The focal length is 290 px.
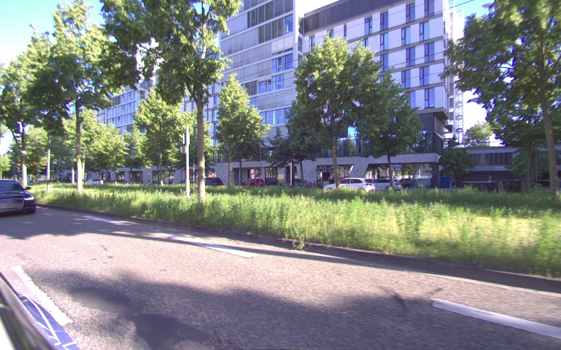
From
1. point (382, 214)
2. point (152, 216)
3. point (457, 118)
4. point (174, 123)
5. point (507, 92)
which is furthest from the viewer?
point (457, 118)

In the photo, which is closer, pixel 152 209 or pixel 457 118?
pixel 152 209

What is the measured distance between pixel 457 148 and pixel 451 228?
3729cm

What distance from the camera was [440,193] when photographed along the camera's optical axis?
46.1ft

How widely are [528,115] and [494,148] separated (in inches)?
1076

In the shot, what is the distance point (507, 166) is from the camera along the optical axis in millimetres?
38417

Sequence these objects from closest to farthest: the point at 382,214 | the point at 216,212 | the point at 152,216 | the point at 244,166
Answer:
the point at 382,214 < the point at 216,212 < the point at 152,216 < the point at 244,166

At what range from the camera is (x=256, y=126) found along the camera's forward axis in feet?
76.5

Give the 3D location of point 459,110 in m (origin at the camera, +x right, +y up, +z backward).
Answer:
(28.10, 9.55, -44.65)

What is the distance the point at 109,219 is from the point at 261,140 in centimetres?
3019

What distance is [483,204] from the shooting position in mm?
12178

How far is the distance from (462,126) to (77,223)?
5052 centimetres

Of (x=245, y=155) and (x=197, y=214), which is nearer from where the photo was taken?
(x=197, y=214)

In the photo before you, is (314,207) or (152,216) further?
(152,216)

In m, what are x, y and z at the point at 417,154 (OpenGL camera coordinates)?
(18.79, 2.57, -38.85)

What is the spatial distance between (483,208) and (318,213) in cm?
820

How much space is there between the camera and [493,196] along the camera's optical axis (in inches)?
487

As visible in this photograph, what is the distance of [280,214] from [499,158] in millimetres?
47099

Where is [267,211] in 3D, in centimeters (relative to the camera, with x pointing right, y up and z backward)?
(-20, -89, -713)

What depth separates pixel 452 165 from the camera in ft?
123

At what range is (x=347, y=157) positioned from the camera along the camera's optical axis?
44982 mm

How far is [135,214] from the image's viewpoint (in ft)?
32.0

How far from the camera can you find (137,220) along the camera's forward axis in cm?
924
